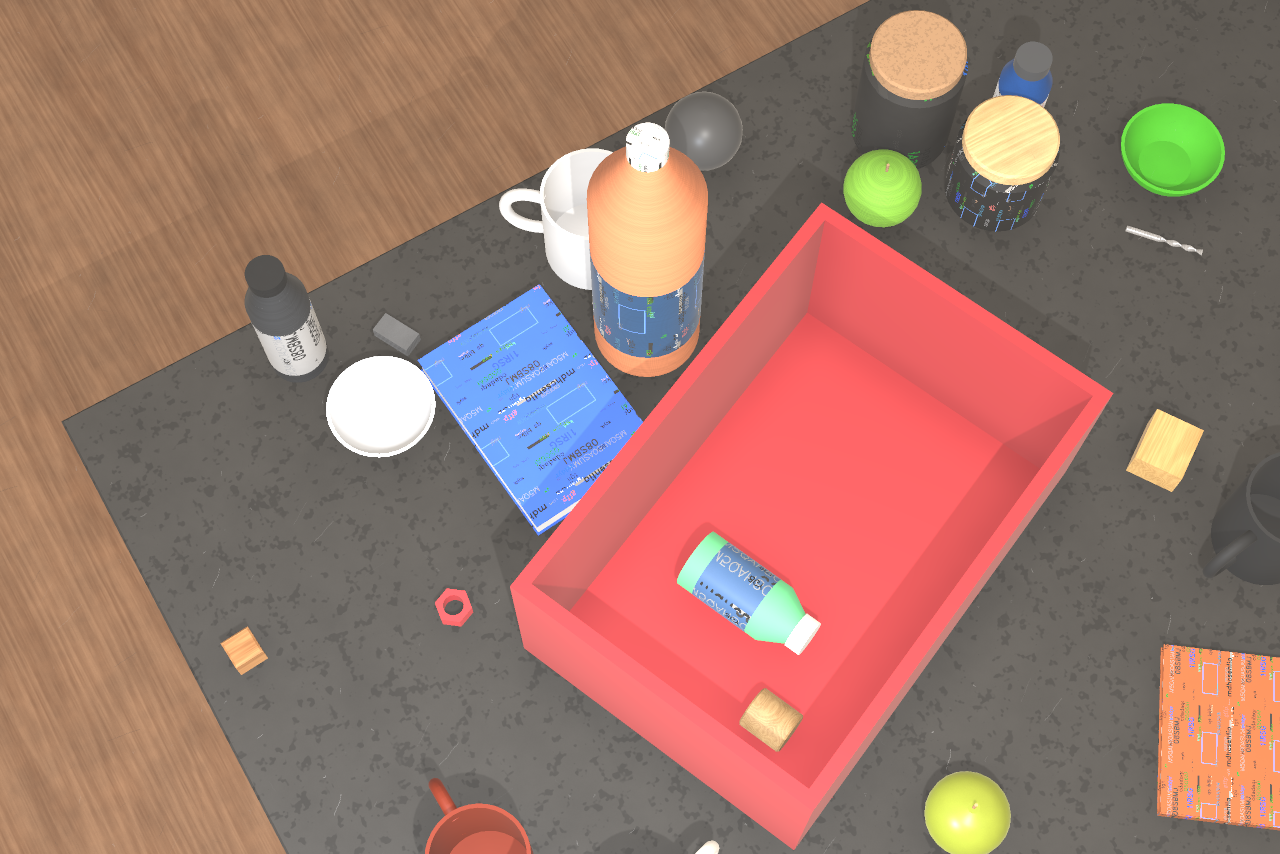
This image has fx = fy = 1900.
Give the depth of the jar seen at (910, 86) relative to the camera. No need to be exact. Spell it out. Answer: One hundred fifty-two centimetres.
Give the depth of the block seen at (1165, 450) relative to the camera. No need to be exact. Spell it out. Answer: One hundred fifty-one centimetres.
Give the depth of point (923, 97) relative to the camera. No need to be exact. Spell it out. Answer: One hundred fifty-three centimetres.
Give the depth of point (513, 462) relative to the camera. No need to be exact. Spell it out. Answer: One hundred fifty-two centimetres.
Give the depth of point (455, 270) relative to the camera. No need to be exact. Spell it out. Answer: One hundred sixty-one centimetres.
Give the depth of point (970, 829) relative to the camera. No need to be exact. Spell it out. Answer: One hundred thirty-eight centimetres.
how far apart the block seen at (1165, 450) and point (923, 97)
No need to be exact. Spell it out. Answer: Thirty-four centimetres.
